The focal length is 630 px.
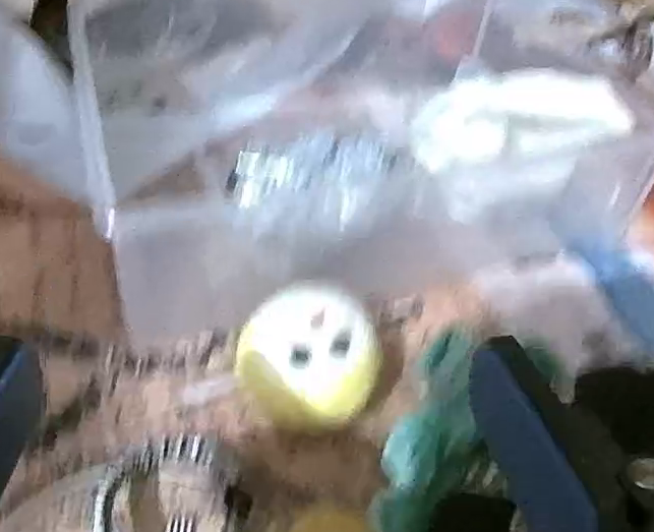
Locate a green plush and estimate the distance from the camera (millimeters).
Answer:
[435,437], 164 millimeters

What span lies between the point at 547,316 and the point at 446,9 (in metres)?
0.198

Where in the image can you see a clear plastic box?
(359, 153)

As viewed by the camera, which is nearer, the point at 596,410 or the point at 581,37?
the point at 596,410

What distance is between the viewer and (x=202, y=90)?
0.335 metres

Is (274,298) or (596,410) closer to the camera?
(596,410)

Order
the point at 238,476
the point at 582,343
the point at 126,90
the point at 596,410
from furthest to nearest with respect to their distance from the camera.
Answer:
the point at 126,90 > the point at 582,343 > the point at 238,476 > the point at 596,410

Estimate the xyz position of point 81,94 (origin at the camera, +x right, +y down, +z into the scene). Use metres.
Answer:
(-0.088, -0.061, 0.207)

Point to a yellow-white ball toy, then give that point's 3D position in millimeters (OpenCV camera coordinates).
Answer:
(308, 371), at (-5, 34, 200)

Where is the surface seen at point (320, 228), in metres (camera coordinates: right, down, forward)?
(-0.002, -0.013, 0.208)

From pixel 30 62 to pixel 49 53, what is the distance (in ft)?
0.044

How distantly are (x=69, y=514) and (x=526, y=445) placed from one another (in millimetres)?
152

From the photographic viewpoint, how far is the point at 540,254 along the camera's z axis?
0.962 ft

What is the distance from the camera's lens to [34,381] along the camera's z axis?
101mm

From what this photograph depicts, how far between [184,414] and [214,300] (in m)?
0.043

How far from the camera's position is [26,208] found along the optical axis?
0.252 meters

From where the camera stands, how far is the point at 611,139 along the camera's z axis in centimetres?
24.1

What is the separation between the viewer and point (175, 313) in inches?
8.66

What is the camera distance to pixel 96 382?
0.216 m

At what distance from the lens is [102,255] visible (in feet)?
0.844
